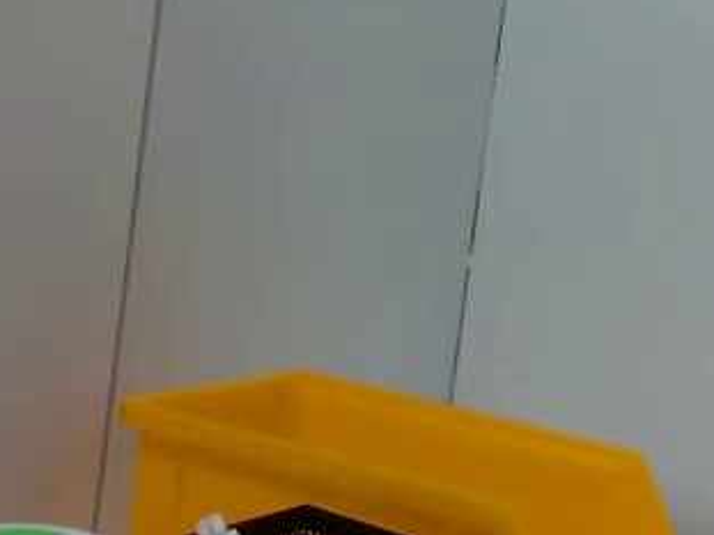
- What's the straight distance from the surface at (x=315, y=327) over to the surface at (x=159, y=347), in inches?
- Close to 6 in.
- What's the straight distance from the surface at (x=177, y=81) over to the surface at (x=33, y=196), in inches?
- Close to 4 in.
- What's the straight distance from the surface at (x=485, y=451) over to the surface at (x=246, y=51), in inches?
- Close to 9 in.
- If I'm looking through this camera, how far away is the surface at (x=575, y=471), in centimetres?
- Its depth is about 63 cm.
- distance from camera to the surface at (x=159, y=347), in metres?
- Roughly 0.70 m.
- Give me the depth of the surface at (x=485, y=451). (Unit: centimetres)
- The surface at (x=485, y=451) sits about 65 cm away.
